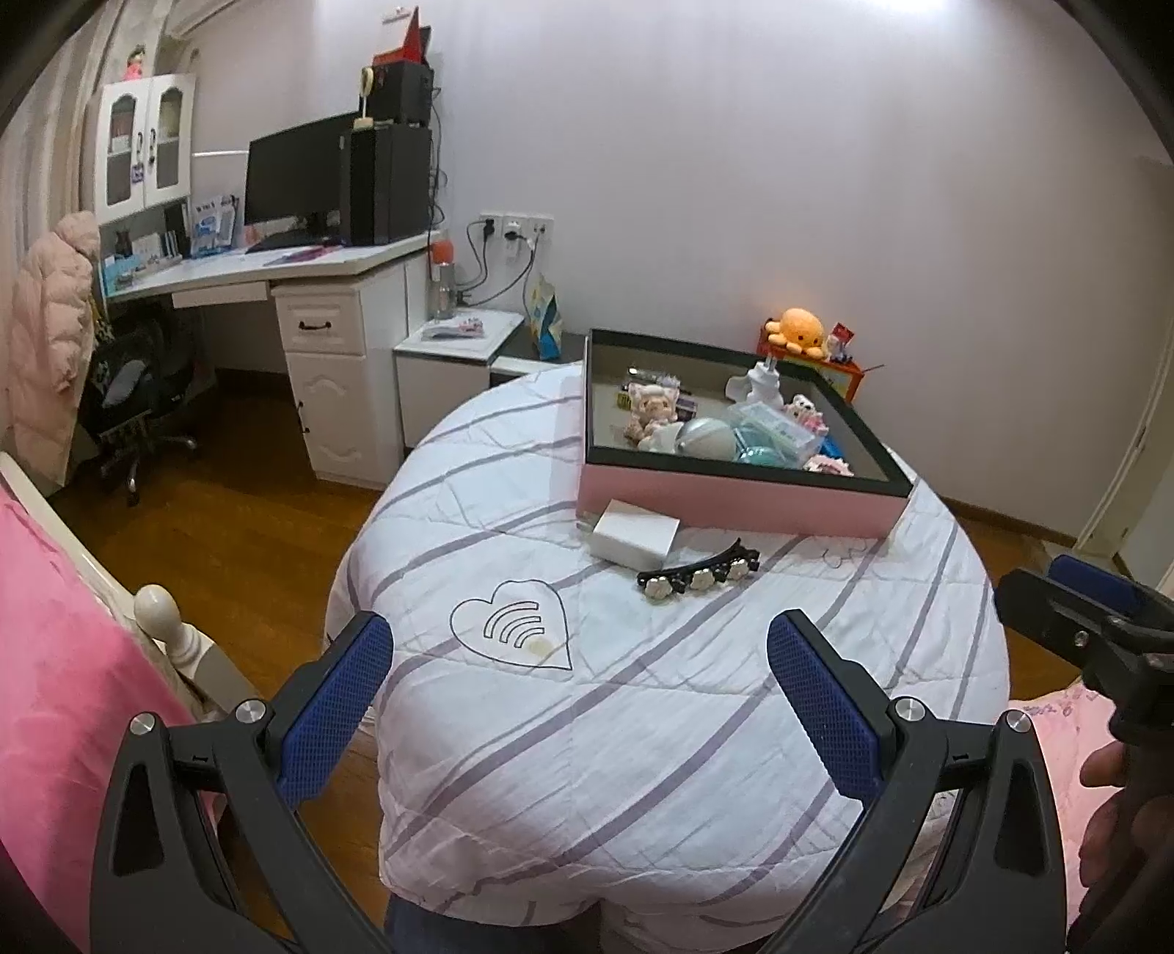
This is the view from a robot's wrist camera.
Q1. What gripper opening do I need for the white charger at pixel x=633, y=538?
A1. 5.0 cm

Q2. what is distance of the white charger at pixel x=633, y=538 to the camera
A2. 28.0 cm

